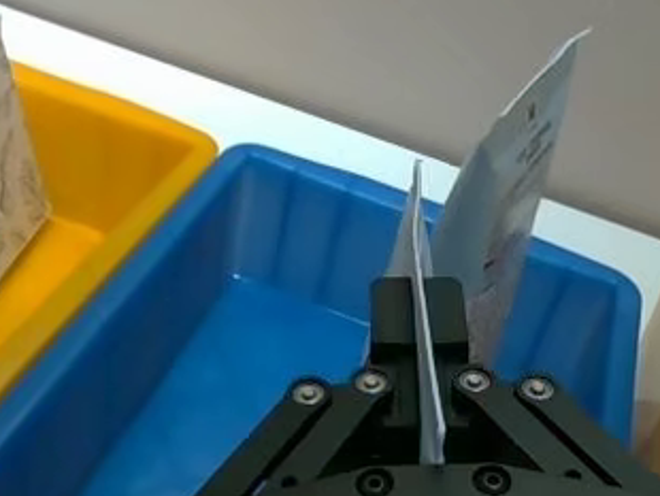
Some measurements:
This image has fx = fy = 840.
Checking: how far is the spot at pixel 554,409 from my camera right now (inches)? approx. 5.7 inches
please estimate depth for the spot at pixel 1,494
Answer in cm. approx. 24.5 centimetres
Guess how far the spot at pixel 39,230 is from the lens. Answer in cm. approx. 38.9 centimetres
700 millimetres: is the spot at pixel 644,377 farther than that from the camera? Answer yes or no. no
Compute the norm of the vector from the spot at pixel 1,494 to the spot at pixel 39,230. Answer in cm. approx. 16.9 centimetres
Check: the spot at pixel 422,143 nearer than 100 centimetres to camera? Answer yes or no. yes
